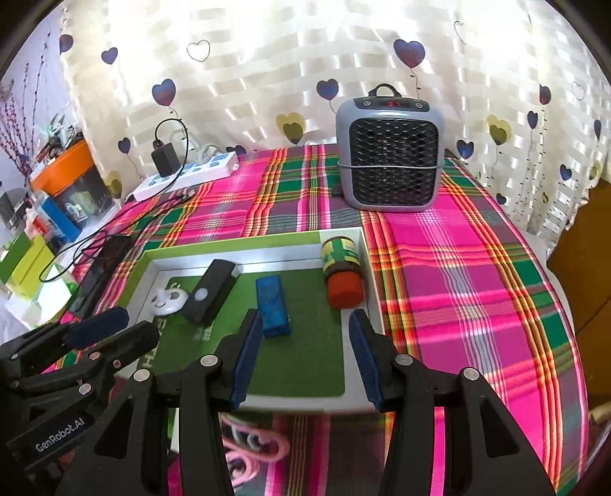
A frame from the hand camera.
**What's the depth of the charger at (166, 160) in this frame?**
39.6 cm

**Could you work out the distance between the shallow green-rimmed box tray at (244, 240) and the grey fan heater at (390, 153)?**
16.7 cm

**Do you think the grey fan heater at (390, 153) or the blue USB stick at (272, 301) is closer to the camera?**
The blue USB stick

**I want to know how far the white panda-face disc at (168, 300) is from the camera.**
18.9 cm

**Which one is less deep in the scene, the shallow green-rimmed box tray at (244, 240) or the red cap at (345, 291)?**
The red cap

